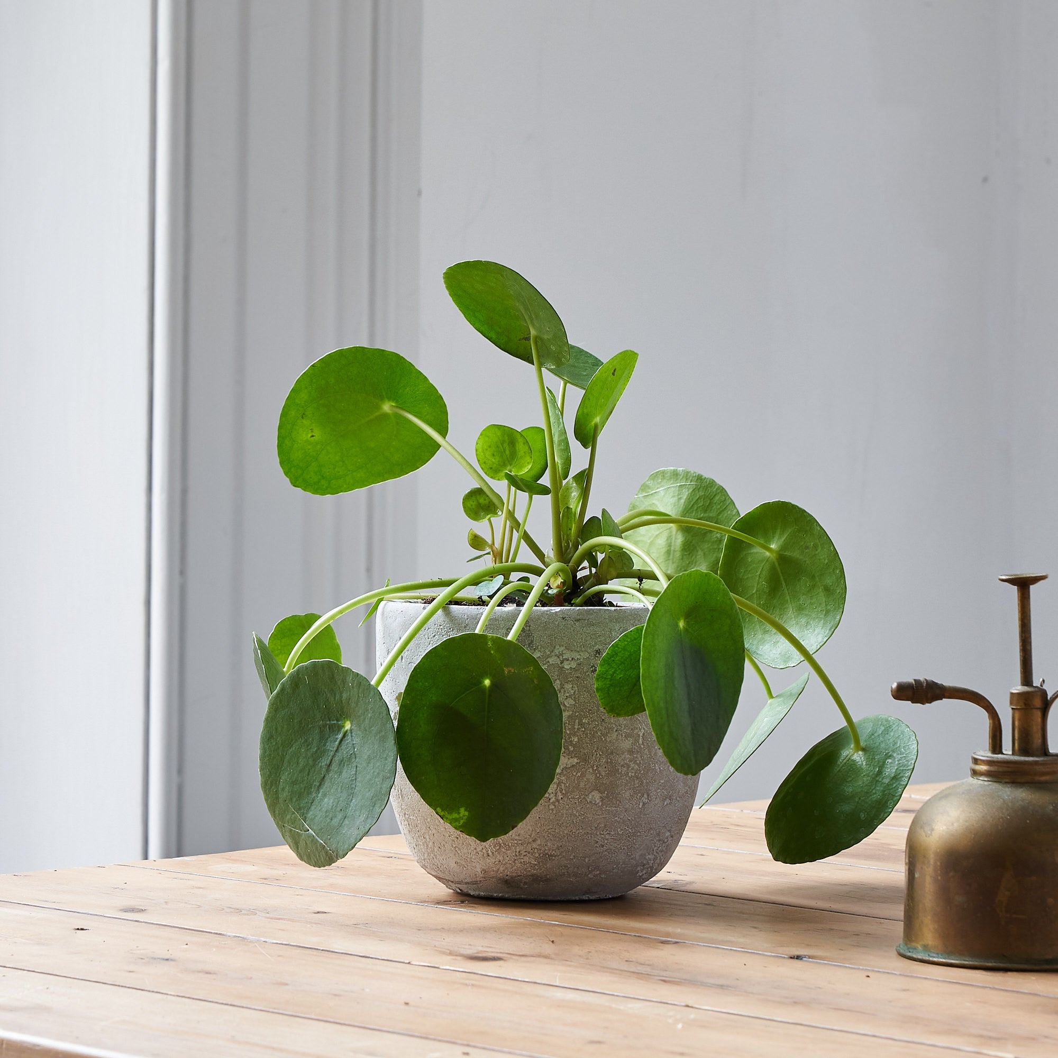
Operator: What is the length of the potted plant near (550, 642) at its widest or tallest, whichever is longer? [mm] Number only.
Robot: 324
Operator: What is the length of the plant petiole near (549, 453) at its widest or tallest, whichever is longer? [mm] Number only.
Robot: 108
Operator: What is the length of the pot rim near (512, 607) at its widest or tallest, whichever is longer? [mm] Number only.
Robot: 125
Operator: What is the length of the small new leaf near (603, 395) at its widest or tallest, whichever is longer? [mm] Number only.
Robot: 50
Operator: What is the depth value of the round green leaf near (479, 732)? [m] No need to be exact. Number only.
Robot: 0.87
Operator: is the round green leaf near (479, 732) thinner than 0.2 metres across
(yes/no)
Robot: yes
